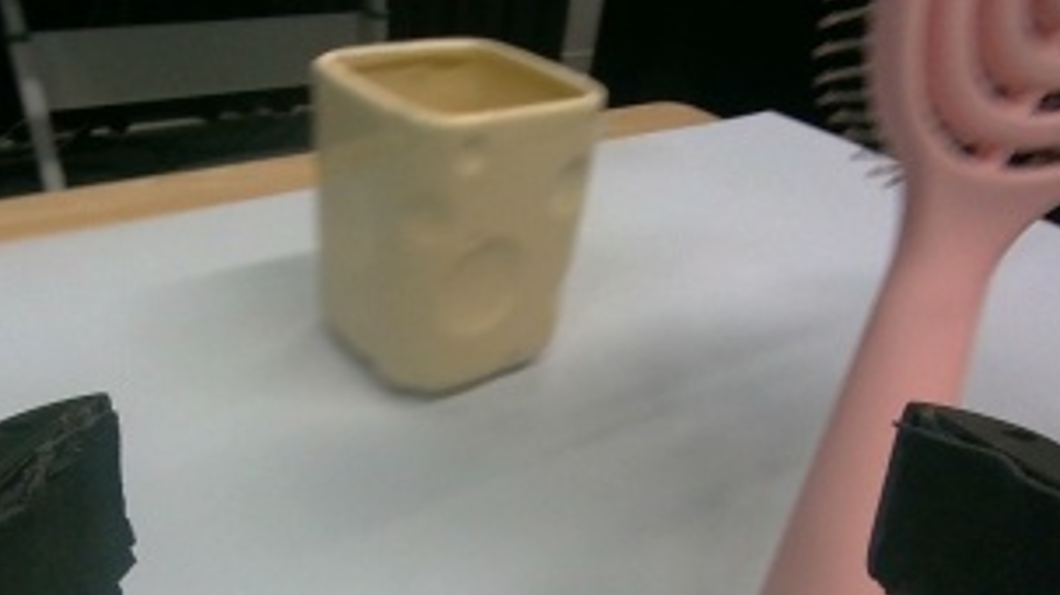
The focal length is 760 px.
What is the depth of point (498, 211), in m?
0.252
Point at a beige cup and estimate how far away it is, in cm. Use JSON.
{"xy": [456, 120], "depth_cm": 22.7}
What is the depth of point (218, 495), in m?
0.252
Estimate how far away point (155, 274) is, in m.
0.357
